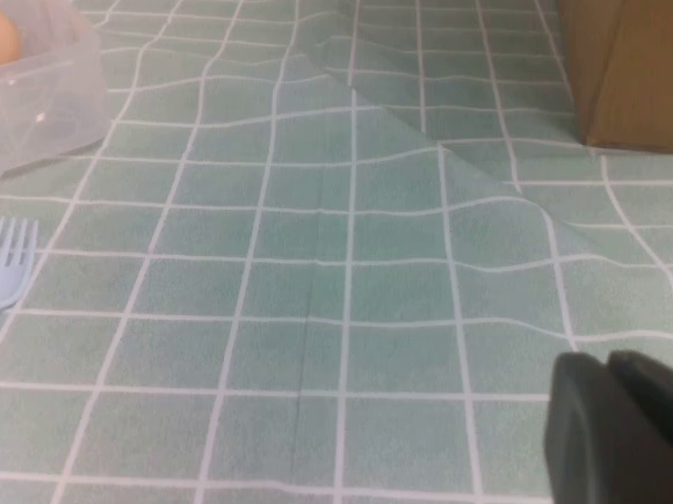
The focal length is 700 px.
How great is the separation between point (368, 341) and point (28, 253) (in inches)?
6.54

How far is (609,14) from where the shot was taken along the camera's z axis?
1.217 feet

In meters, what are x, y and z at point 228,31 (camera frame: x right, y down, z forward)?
(-0.080, -0.162, 0.522)

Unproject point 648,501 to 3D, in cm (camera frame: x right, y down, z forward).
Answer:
(3.0, 2.4, 6.8)

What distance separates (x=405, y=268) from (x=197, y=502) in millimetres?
140

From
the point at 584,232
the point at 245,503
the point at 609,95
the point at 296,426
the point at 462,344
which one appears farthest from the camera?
the point at 609,95

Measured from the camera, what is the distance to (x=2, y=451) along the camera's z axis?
0.249 metres

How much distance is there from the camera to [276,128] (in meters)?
0.410

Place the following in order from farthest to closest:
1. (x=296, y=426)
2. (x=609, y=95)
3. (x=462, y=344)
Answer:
(x=609, y=95) → (x=462, y=344) → (x=296, y=426)

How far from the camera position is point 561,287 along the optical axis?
30.8cm

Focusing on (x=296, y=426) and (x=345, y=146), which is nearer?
(x=296, y=426)

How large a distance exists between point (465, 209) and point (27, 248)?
21.1 cm

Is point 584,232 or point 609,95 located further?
point 609,95

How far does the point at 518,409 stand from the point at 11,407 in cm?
19.0

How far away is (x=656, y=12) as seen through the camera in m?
0.349

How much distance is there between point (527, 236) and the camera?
0.333 metres

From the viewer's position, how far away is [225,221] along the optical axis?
0.349 metres

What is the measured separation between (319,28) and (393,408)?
1.148 ft

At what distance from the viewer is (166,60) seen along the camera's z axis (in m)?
0.478

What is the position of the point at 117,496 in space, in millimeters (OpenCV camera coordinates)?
(-74, 83, 236)

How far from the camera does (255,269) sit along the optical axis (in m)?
0.322

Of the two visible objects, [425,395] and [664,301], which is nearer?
[425,395]

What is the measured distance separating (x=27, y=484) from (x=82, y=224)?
0.144 meters
